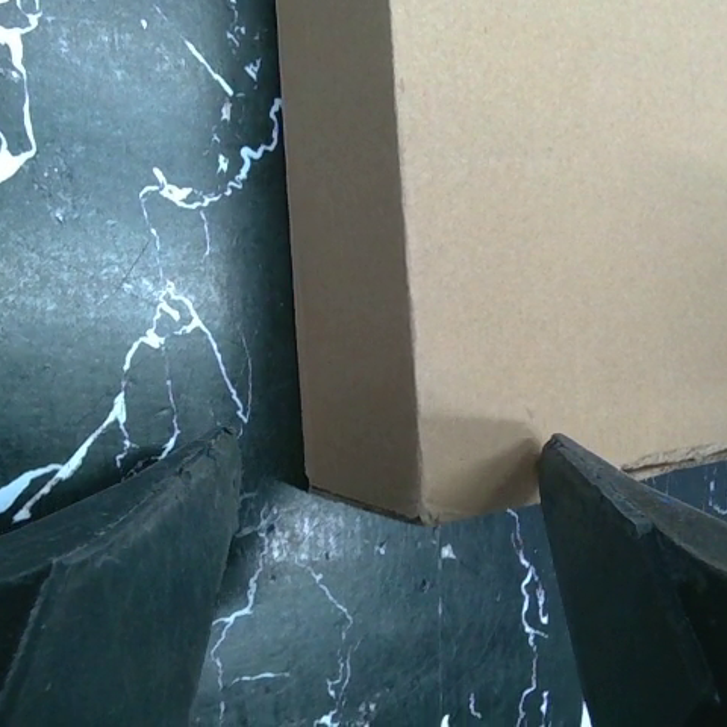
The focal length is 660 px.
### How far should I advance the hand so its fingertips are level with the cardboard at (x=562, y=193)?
2.0 inches

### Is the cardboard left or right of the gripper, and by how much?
1.7 inches to the right

